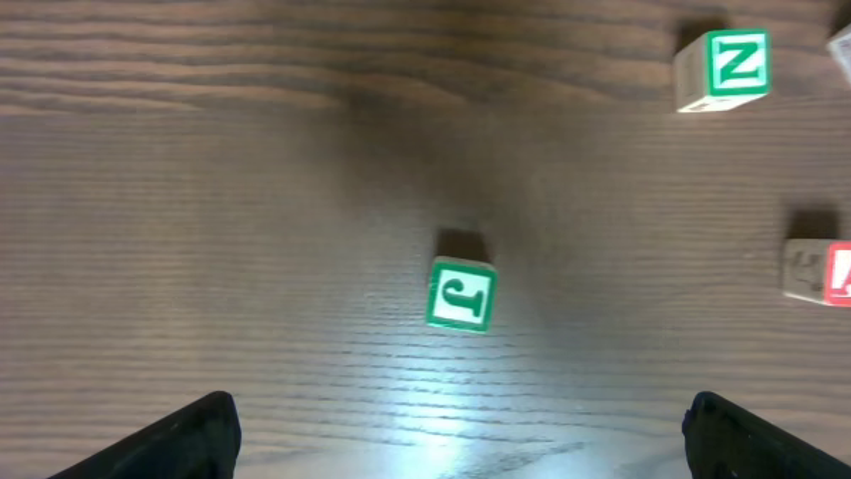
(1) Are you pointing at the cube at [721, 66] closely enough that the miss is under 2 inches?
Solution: No.
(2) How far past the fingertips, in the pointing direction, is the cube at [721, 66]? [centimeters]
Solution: 15.1
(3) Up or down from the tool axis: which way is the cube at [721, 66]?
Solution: up
